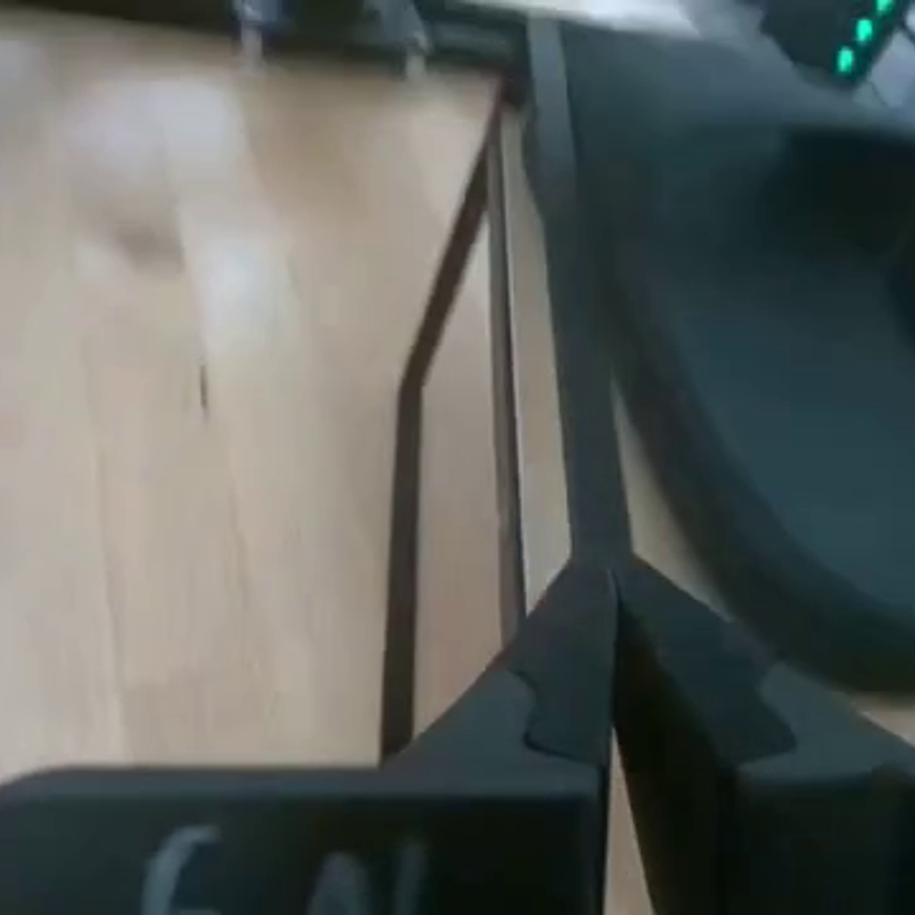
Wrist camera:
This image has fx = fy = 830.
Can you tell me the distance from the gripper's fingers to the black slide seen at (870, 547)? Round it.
8 cm

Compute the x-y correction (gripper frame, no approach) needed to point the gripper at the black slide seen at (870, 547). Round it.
right 6 cm, down 2 cm

